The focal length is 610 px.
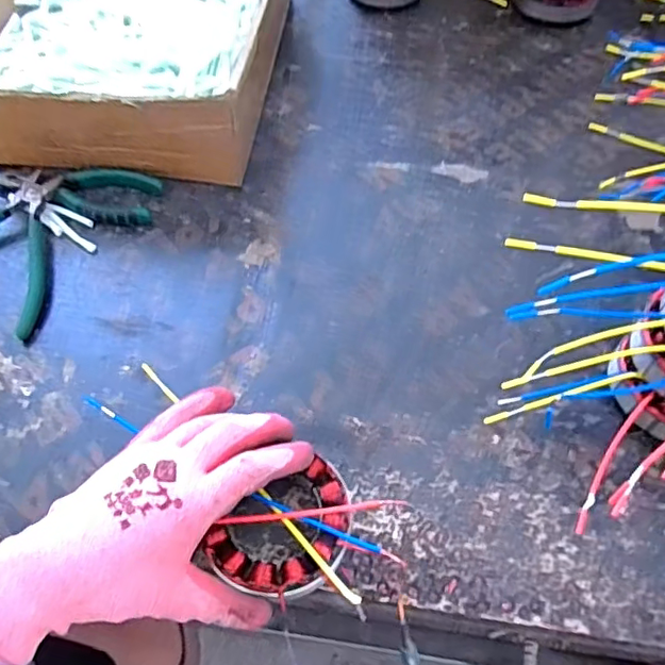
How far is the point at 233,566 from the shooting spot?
325 millimetres

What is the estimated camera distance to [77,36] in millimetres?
489

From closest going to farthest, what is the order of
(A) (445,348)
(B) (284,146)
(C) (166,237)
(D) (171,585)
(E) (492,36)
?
(D) (171,585)
(A) (445,348)
(C) (166,237)
(B) (284,146)
(E) (492,36)

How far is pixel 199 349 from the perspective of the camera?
0.433 meters

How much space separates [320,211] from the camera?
512 millimetres

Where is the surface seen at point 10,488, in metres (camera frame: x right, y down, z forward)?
(-0.208, 0.101, 0.376)

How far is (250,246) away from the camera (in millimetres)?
486

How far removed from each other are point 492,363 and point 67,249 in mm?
341

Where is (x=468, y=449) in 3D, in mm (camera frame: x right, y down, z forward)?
(88, 77, 397)

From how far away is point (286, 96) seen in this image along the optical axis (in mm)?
590

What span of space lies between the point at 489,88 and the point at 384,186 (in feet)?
0.570

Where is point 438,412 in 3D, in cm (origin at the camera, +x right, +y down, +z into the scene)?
(7.1, 5.4, 41.2)

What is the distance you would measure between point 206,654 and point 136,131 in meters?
0.704

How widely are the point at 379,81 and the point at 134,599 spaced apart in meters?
0.516

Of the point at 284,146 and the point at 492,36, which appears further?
the point at 492,36

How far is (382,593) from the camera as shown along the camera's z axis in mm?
348

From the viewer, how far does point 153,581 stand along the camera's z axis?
290 mm

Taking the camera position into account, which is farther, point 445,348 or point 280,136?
point 280,136

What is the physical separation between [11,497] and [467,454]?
0.294m

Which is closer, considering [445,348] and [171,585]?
[171,585]

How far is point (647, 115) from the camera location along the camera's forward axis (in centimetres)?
56.4

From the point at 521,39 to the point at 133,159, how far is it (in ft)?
1.391

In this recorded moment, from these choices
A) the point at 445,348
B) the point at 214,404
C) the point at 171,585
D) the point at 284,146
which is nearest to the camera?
the point at 171,585
